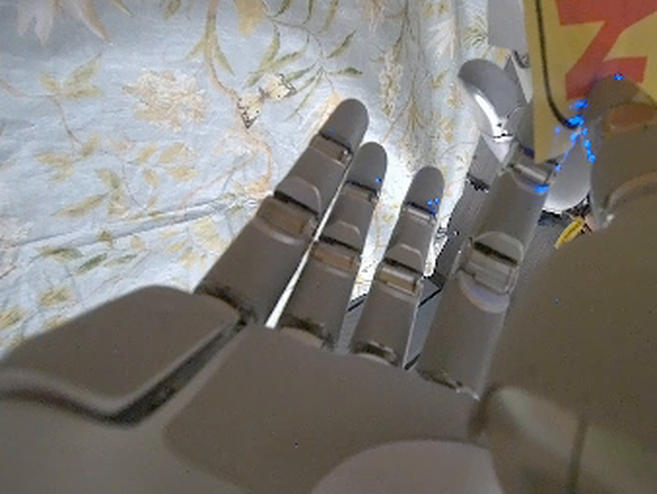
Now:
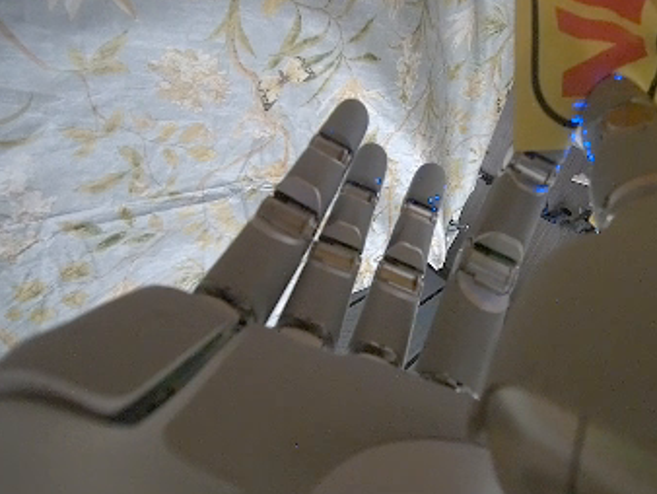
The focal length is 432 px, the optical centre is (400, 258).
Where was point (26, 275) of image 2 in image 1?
[4, 302]
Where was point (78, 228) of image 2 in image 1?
[57, 252]
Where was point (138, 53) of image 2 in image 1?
[113, 76]
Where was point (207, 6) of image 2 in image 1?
[182, 27]
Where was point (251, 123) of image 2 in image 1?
[232, 140]
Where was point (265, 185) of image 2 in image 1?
[249, 201]
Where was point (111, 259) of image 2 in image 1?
[93, 282]
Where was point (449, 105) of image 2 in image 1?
[434, 114]
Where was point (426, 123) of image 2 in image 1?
[410, 133]
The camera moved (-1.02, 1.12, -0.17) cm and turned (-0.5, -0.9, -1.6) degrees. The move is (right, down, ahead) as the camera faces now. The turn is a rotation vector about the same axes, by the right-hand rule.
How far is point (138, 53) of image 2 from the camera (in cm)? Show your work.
Match in image 1: (113, 76)
Lens distortion: small, but non-square pixels can throw off triangulation
Depth ≈ 43.8 cm
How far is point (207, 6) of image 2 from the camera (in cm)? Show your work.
Match in image 1: (182, 27)
Lens distortion: small, but non-square pixels can throw off triangulation
Depth ≈ 45.1 cm
